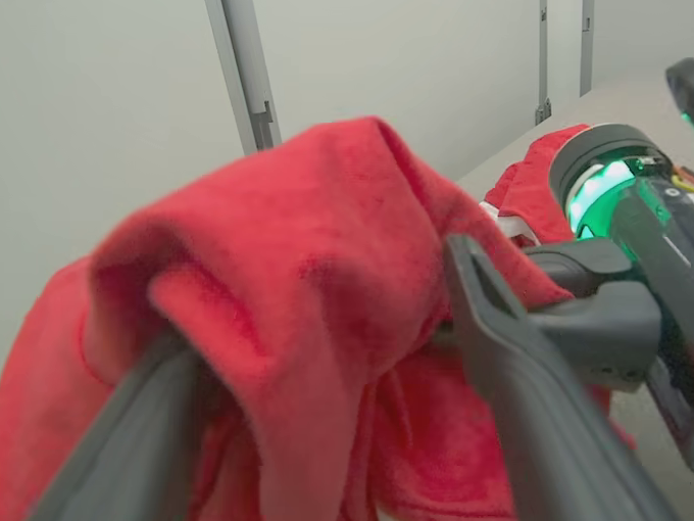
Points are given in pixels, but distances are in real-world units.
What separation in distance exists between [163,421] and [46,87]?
58.8cm

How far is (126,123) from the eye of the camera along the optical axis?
0.61 m

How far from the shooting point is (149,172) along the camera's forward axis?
649mm

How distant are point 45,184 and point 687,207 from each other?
0.61 metres

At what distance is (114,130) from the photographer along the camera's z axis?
60.1cm

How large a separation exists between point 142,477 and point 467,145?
1259 millimetres

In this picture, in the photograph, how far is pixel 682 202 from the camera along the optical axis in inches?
5.65

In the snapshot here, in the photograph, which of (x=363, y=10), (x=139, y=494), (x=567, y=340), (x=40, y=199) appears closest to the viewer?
(x=139, y=494)

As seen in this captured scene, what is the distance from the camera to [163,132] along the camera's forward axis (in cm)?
64.9

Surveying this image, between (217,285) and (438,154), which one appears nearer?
(217,285)

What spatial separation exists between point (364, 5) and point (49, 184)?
0.60m

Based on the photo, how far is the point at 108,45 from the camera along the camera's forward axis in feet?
1.87

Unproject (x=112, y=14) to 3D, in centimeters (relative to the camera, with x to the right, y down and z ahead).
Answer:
(-27.3, -28.6, 56.1)

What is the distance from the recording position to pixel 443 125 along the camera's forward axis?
44.78 inches

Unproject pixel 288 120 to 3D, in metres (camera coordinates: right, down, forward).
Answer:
(-0.094, -0.229, 0.798)

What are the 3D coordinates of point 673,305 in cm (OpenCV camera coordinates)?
(8.7, 1.2, 13.1)

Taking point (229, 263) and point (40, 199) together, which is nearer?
point (229, 263)

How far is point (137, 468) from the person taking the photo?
0.226ft

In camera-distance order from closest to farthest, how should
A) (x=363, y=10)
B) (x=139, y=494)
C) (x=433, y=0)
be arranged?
(x=139, y=494), (x=363, y=10), (x=433, y=0)

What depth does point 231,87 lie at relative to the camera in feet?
2.32

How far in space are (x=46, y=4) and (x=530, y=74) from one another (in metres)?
1.24

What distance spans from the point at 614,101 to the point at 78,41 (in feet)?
3.17

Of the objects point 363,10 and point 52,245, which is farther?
point 363,10
